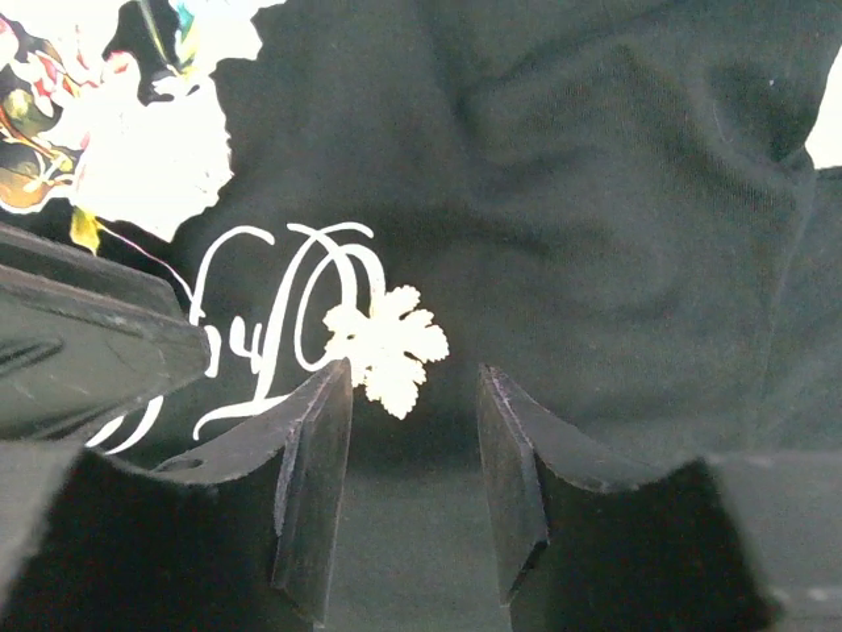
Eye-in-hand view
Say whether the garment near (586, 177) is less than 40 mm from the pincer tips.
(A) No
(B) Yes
(A) No
